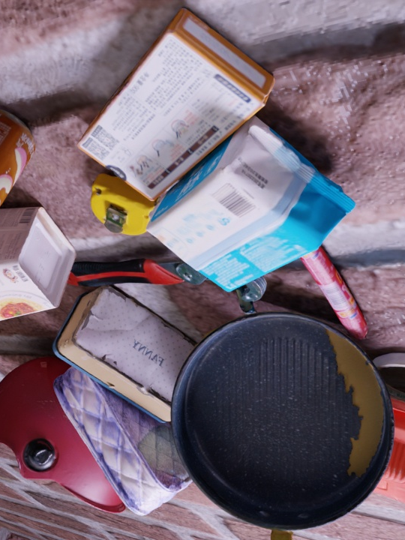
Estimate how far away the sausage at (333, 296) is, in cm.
56.8
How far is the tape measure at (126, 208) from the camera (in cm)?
59.0
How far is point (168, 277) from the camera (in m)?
0.657
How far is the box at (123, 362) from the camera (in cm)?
76.1
